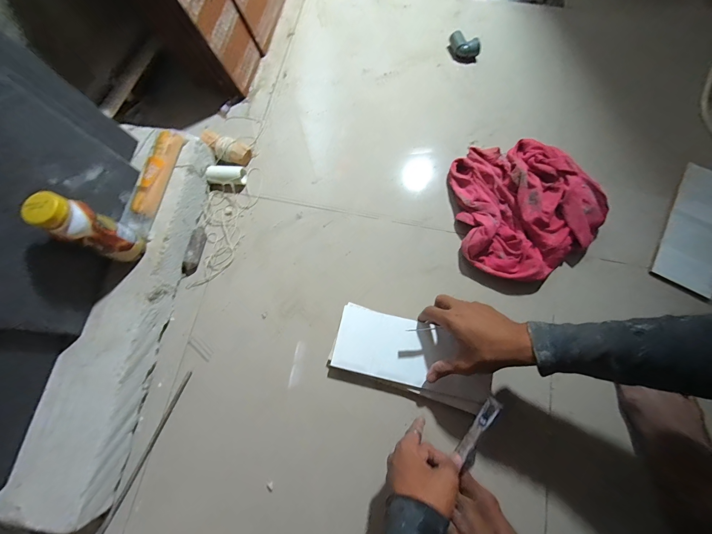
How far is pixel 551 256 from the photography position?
0.515 m

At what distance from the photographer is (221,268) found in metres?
0.540

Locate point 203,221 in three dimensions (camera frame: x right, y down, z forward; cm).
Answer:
(-28.1, -8.4, 55.7)

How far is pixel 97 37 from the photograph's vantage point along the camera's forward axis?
49.6 cm

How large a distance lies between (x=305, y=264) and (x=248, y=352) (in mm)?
180

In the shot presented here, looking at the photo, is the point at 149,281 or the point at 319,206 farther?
the point at 319,206

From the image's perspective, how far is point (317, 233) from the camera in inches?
21.85

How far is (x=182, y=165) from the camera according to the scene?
1.688 ft

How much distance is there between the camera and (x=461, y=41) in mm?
621

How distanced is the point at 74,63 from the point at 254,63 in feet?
0.990

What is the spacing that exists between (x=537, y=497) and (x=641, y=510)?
12.5cm

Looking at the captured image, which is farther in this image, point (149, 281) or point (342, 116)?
point (342, 116)

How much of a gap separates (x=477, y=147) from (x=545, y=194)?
14.9cm

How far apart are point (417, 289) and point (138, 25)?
2.105 ft

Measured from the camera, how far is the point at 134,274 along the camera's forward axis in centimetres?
45.6

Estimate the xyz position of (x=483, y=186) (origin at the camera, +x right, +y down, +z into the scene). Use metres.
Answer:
(0.221, -0.140, 0.524)

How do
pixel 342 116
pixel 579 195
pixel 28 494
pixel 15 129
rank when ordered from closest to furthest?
pixel 15 129, pixel 28 494, pixel 579 195, pixel 342 116

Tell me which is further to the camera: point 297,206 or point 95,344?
point 297,206

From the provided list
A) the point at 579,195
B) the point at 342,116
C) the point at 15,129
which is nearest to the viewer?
the point at 15,129

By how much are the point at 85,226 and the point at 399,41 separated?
69.0cm

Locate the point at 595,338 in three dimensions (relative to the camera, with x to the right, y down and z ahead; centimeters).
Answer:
(26.4, 7.9, 33.3)

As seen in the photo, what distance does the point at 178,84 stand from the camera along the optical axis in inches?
24.72

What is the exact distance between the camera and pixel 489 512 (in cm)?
41.4
